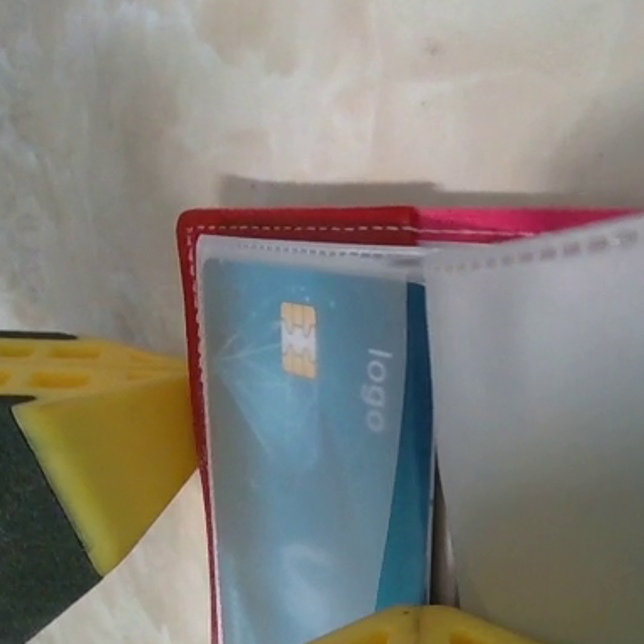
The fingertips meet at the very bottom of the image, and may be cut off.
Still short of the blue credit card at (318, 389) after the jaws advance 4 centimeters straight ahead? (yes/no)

no

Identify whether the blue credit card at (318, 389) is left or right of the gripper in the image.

left

